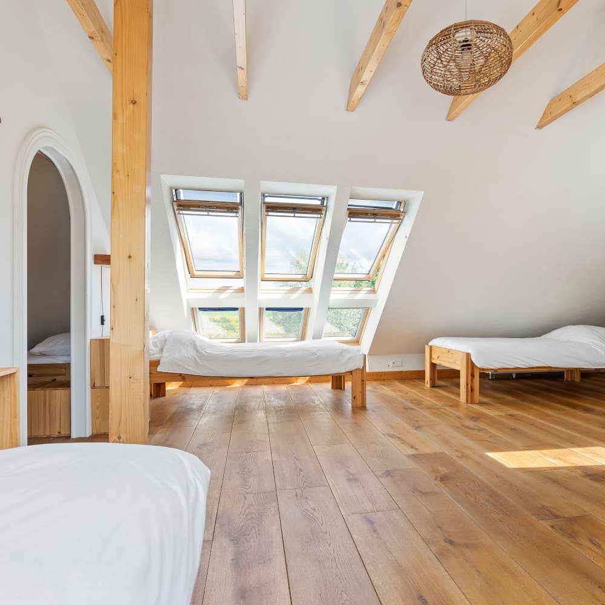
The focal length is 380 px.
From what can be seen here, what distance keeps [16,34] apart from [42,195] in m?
1.60

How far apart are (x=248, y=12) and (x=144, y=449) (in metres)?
2.47

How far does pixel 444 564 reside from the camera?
1.37m

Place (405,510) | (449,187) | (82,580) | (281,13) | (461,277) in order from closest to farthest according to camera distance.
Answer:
1. (82,580)
2. (405,510)
3. (281,13)
4. (449,187)
5. (461,277)

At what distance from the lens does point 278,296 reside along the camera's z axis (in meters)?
4.38

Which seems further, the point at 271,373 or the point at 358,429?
the point at 271,373

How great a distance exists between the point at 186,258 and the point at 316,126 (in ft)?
6.81

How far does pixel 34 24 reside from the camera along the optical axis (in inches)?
85.9

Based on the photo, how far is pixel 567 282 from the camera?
14.8ft

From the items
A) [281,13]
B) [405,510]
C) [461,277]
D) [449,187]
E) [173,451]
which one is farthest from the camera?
[461,277]

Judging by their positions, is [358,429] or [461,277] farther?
[461,277]

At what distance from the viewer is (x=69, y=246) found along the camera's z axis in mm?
3443

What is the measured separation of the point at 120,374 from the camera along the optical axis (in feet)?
5.96

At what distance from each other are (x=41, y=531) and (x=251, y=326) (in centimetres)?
380

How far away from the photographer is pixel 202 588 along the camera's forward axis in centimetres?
125

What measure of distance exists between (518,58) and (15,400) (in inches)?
141

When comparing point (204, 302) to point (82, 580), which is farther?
point (204, 302)

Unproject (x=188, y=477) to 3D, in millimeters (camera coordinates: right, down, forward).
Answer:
(-288, 440, 960)

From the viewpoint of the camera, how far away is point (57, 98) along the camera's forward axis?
2.45m

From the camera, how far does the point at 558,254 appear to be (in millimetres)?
4156

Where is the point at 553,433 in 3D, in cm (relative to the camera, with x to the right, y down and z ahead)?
(185, 97, 281)

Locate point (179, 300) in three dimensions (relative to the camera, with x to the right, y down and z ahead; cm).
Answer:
(-129, -2, 402)

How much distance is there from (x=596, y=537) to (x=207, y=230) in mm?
3657
